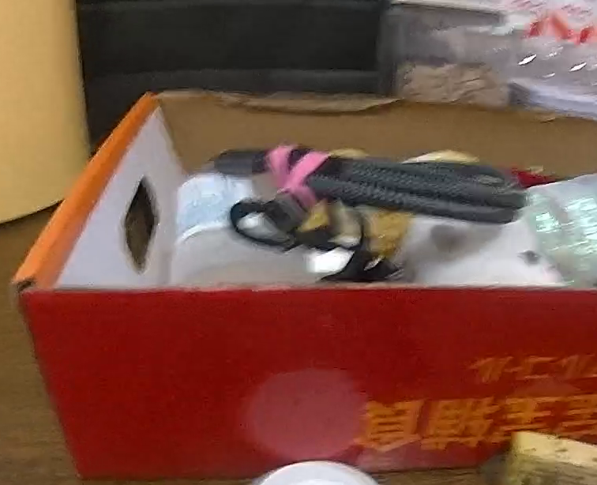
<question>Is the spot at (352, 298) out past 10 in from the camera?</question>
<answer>nope</answer>
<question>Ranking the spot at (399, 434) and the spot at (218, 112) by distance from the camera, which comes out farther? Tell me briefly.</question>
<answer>The spot at (218, 112) is the farther one.</answer>
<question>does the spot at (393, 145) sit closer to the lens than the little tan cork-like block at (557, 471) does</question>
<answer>nope</answer>
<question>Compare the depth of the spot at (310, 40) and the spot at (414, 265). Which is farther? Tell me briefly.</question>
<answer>The more distant is the spot at (310, 40).</answer>
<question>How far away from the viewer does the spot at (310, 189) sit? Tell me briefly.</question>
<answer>Somewhere near 7.5 in.</answer>
